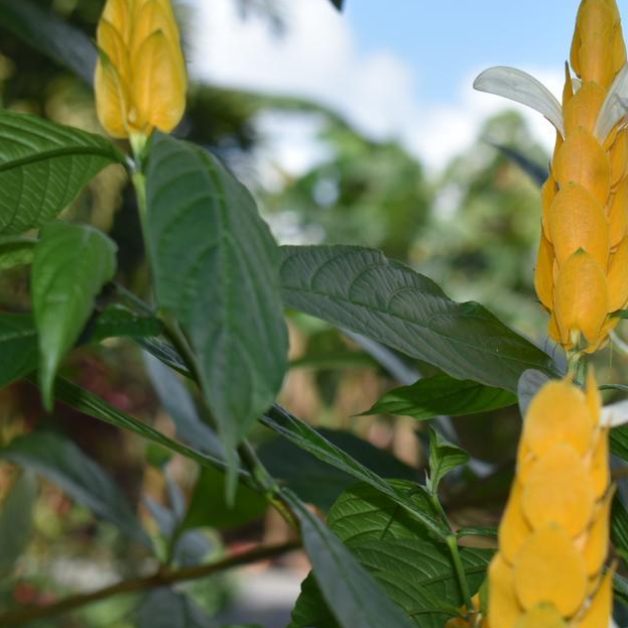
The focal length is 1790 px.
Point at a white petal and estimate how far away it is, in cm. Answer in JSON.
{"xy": [620, 92], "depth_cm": 54.0}
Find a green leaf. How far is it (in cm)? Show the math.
Pixel: (217, 280)
Opposite edges: (178, 141), (253, 425)
Size in the image = √((253 - 178)² + (425 - 141)²) = 294 px
Physical size ≈ 7.5 cm
Distance = focal length × physical size / size in the image = 1790 × 7.5 / 294 = 45.7 cm
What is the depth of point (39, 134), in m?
0.531
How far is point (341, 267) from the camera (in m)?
0.569
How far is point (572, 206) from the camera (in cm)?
53.0
